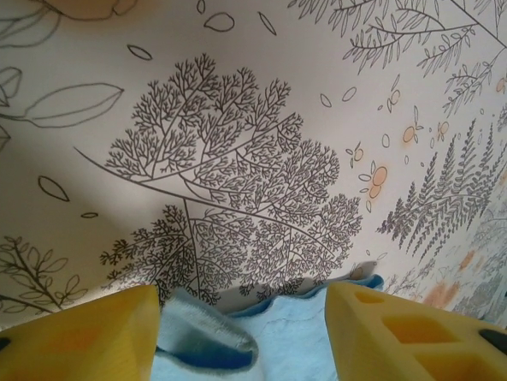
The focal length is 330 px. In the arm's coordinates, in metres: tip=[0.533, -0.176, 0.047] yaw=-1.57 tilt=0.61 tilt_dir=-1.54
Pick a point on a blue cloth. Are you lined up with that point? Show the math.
Blue cloth: at (274, 340)
Spot straight below the gripper: (201, 255)
Gap right in the image: about 0.034 m
Gap up in the image: about -0.064 m
Image right, in the arm's axes = (cos(yaw), sin(yaw)) = (cos(-1.57), sin(-1.57)) = (0.001, -1.000)
Image up, in the arm's axes = (-sin(yaw), cos(yaw)) = (1.000, 0.001)
Move = gap right * image right + gap up * image up = 0.034 * (0.001, -1.000) + (-0.064) * (1.000, 0.001) = (-0.064, -0.034) m
Target = tip + move = (0.533, -0.176) + (-0.064, -0.034) = (0.469, -0.210) m
Distance to move = sqrt((-0.064)^2 + (-0.034)^2) = 0.072 m
Lined up (within 0.02 m)? 0.072 >= 0.02, so no
